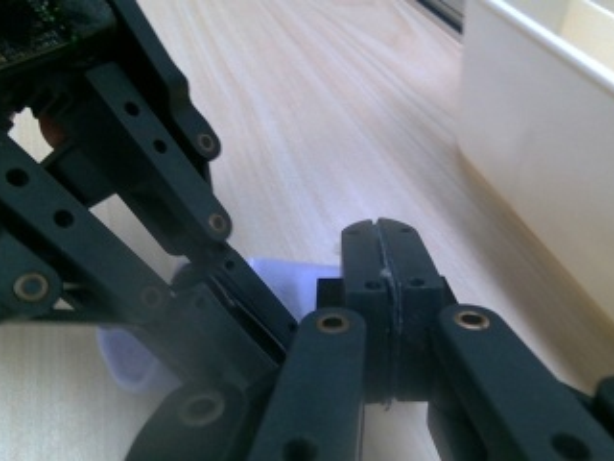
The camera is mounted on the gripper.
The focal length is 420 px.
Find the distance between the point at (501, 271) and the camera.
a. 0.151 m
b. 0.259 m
a
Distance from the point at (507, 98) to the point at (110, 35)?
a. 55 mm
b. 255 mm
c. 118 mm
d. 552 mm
c
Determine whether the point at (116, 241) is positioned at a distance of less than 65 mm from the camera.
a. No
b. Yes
a
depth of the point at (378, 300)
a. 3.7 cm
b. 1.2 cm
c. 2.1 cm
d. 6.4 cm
d
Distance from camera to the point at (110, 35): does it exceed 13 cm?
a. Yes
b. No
b
